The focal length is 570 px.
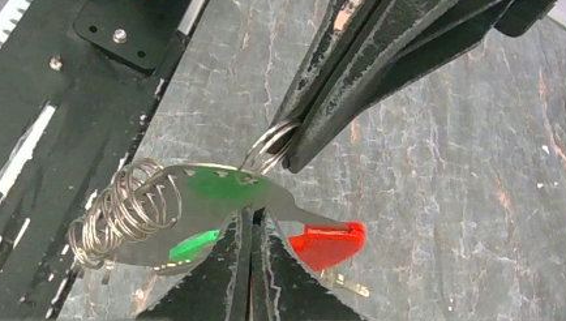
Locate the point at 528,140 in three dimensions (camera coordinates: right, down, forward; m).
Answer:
(0.257, -0.021, 0.599)

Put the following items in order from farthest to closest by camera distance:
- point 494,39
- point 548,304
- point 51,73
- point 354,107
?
1. point 494,39
2. point 548,304
3. point 51,73
4. point 354,107

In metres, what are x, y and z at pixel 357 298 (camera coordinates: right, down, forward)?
(0.059, 0.109, 0.449)

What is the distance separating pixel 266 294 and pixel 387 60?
0.253 feet

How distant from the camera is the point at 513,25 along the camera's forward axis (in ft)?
0.58

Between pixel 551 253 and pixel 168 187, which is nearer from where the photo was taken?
pixel 168 187

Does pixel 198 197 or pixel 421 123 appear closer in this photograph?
pixel 198 197

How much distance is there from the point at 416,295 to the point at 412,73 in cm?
33.8

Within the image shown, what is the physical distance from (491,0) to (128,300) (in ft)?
0.99

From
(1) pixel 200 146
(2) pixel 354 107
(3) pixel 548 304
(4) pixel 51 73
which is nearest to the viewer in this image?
(2) pixel 354 107

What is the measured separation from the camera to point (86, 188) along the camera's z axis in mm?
385

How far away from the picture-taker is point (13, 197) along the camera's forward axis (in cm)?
36.2

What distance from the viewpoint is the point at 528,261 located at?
540 millimetres

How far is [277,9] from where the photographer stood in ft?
1.69

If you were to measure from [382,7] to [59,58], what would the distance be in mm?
330

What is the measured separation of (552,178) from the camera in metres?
0.59

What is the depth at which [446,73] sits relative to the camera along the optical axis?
1.904ft

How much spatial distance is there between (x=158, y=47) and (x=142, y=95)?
0.140ft

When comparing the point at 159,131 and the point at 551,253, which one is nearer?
the point at 159,131

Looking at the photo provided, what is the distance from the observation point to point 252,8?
0.51 m

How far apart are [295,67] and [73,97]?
194 mm

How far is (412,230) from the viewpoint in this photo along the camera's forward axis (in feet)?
1.62

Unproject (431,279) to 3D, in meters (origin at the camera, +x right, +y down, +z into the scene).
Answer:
(0.125, 0.101, 0.484)
